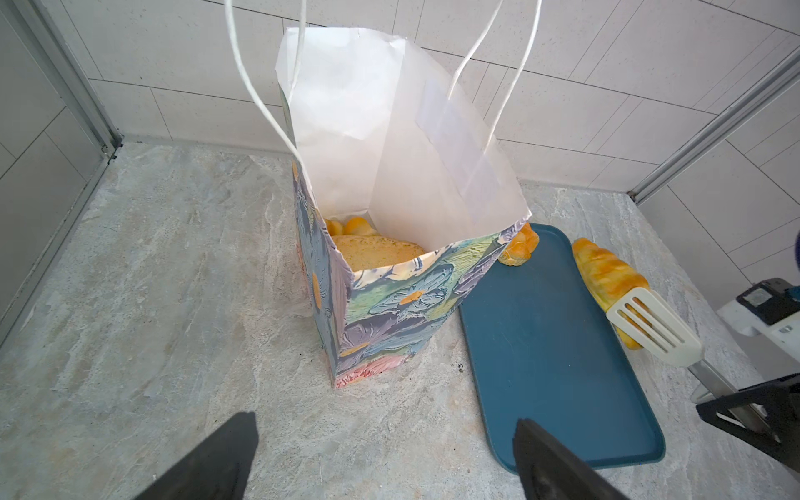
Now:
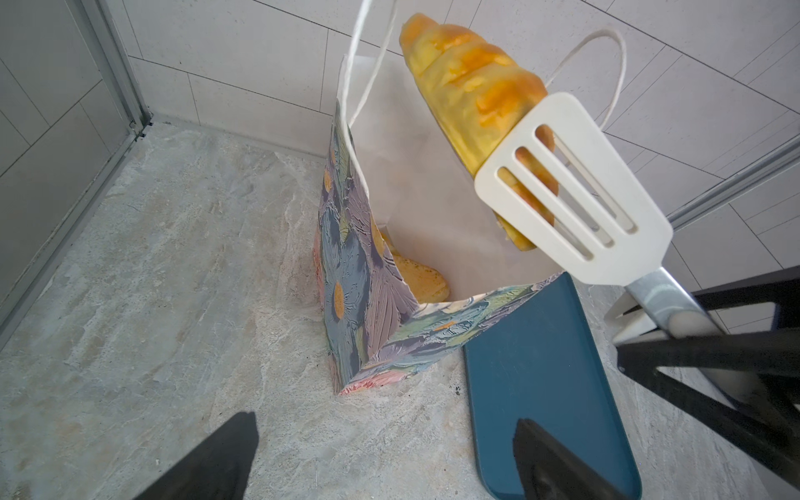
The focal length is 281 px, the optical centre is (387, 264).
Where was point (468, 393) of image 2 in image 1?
[471, 369]
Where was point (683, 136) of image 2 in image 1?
[667, 75]
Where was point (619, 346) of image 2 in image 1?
moved
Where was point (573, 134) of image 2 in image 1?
moved
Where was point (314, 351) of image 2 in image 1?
[307, 346]
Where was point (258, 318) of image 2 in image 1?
[246, 322]
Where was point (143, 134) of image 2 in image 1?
[115, 156]
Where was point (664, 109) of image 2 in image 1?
[643, 50]
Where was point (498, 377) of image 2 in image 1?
[502, 349]
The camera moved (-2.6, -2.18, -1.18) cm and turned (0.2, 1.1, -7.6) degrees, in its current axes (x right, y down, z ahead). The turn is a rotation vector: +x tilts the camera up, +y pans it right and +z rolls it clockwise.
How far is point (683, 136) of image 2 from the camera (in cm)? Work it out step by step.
Match in image 1: (667, 75)
Lens distortion: small, but non-square pixels can throw off triangulation
Depth by eye: about 55.1 cm
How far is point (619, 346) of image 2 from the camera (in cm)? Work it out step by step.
Match in image 1: it moved, so can't triangulate
Depth by eye: about 17.4 cm
